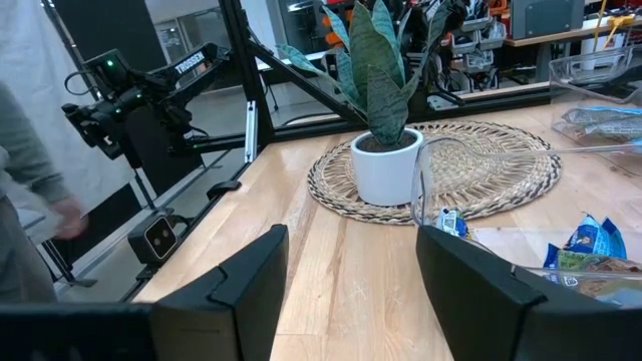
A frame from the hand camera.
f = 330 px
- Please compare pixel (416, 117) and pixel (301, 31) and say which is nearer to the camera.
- pixel (416, 117)
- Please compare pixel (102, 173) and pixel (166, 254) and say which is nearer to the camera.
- pixel (166, 254)
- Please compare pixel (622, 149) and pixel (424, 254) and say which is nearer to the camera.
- pixel (424, 254)
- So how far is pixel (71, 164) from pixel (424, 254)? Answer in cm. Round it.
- Roughly 266 centimetres in a straight line.
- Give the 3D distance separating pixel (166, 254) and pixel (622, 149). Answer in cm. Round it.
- Just about 62 centimetres.
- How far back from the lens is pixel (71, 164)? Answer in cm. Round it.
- Around 214 centimetres.
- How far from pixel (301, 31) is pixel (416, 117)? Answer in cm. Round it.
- Best guess: 456 centimetres.
